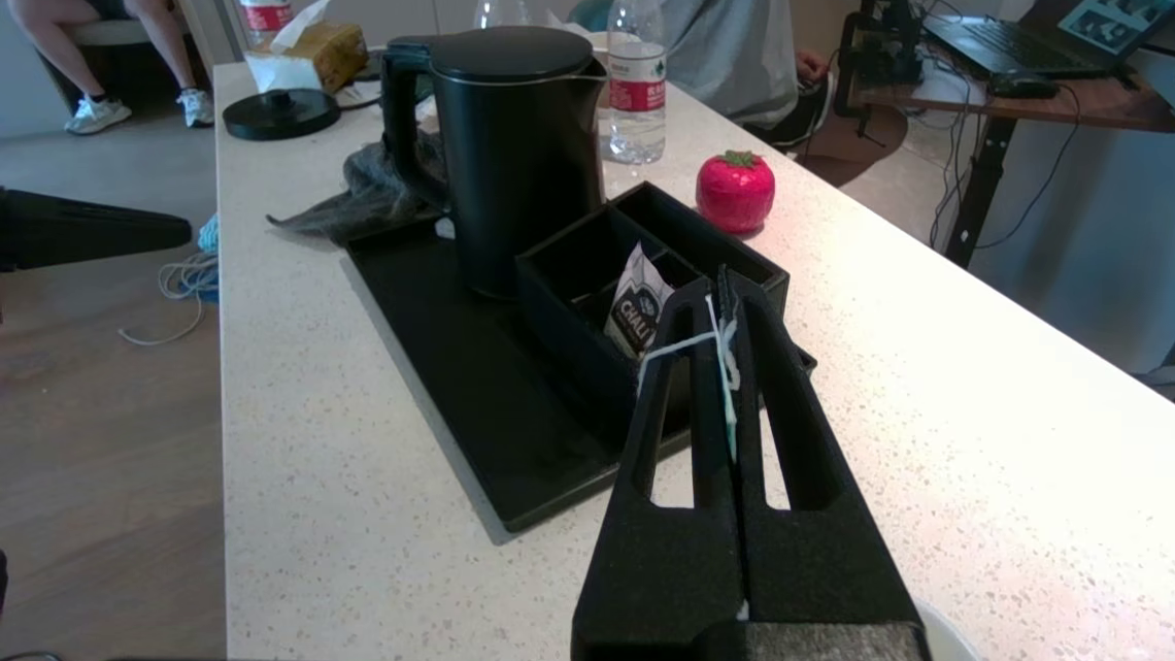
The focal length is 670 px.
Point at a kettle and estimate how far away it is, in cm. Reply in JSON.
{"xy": [519, 76], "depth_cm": 44.5}
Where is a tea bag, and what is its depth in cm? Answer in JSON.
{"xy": [643, 291], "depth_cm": 42.9}
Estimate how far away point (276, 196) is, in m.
0.696
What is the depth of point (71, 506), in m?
1.418
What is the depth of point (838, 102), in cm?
130.0
